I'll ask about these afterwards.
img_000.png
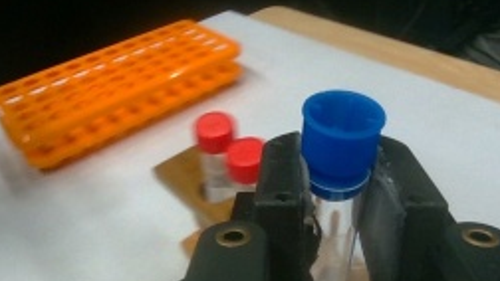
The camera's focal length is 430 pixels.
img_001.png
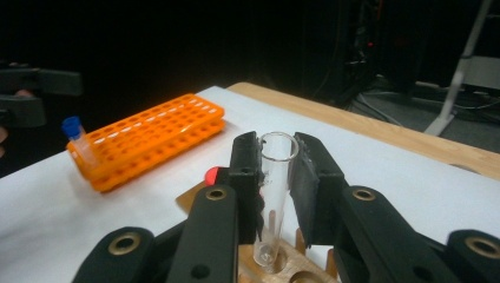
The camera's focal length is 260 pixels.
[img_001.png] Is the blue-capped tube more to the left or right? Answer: left
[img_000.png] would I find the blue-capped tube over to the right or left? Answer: right
